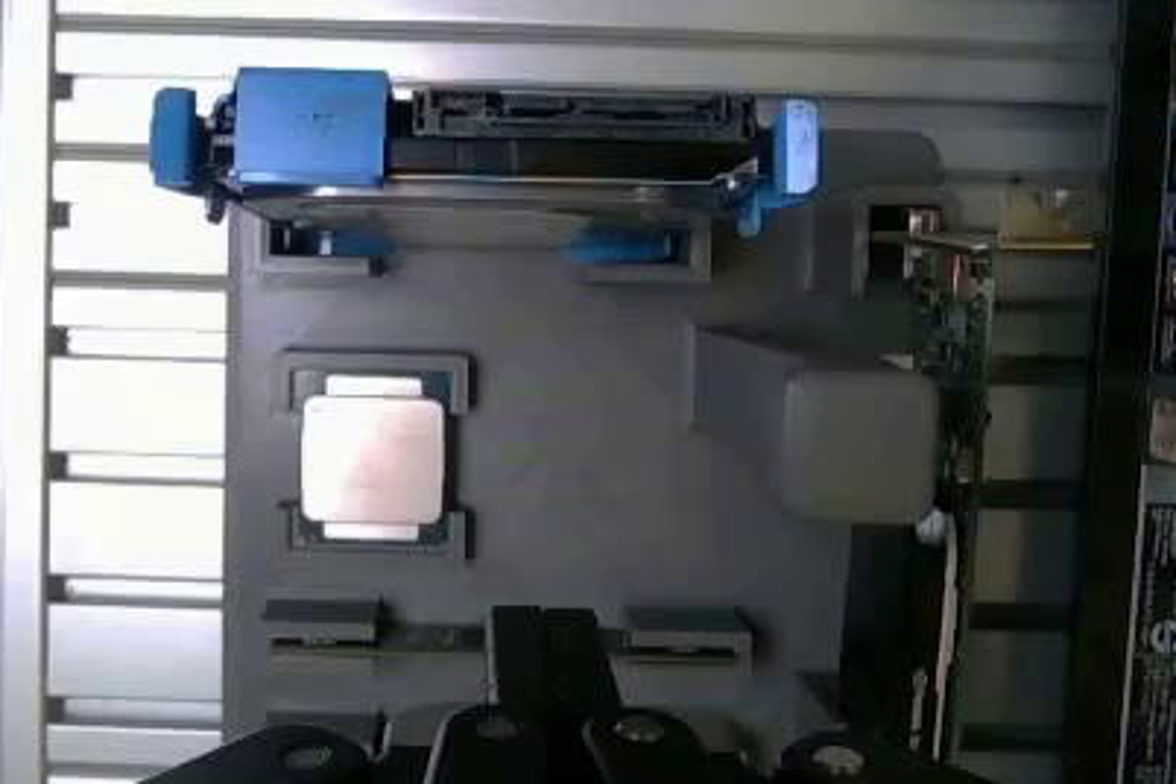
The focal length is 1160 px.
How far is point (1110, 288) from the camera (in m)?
0.34
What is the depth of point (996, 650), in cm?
36.3
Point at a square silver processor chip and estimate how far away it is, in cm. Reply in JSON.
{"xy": [372, 460], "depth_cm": 34.2}
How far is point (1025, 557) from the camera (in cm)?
36.1
